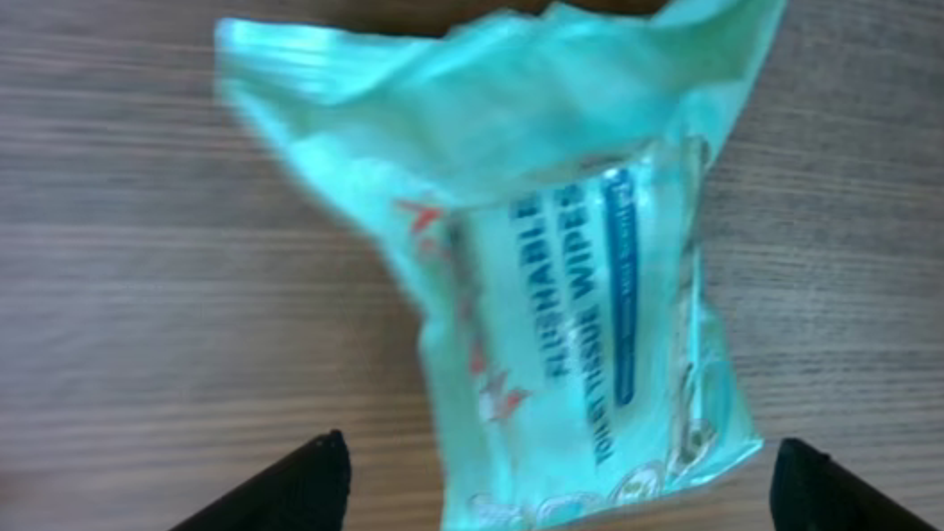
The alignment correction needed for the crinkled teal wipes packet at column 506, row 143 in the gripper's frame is 0.007m left and 0.051m up.
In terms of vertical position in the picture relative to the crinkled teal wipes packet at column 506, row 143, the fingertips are further down.
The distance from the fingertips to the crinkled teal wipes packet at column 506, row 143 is 0.052m.
